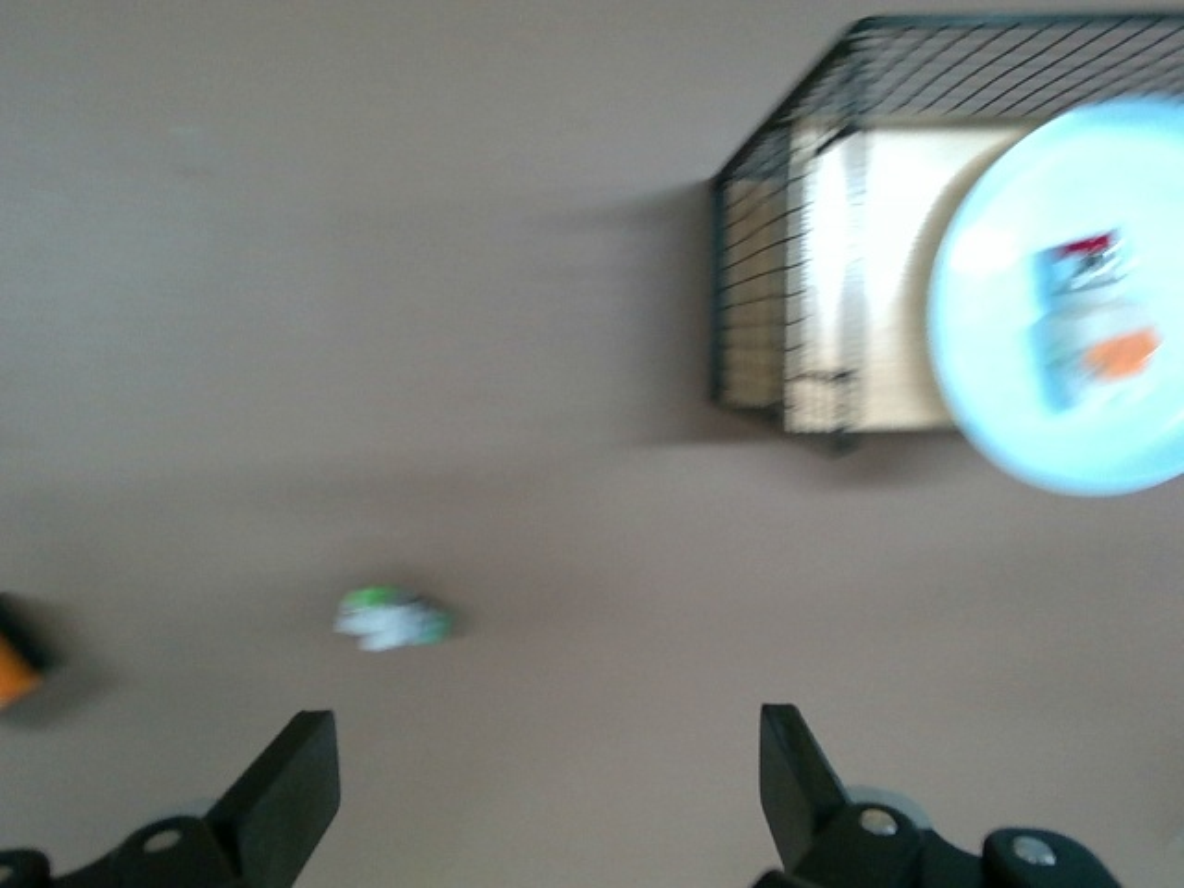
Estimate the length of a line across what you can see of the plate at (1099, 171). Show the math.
Real size: about 17.3 cm
Edge pixels: (1056, 119), (1056, 491)
Apparent size = 491 - 119 = 372 px
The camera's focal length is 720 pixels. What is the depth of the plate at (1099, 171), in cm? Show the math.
Distance from the camera = focal length * real size / apparent size = 720 * 17.3 / 372 = 33.5 cm
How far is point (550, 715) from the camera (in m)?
0.555
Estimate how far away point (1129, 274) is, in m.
0.349
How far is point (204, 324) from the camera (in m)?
0.493
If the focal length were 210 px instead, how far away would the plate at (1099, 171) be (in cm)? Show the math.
Distance from the camera = focal length * real size / apparent size = 210 * 17.3 / 372 = 9.8 cm
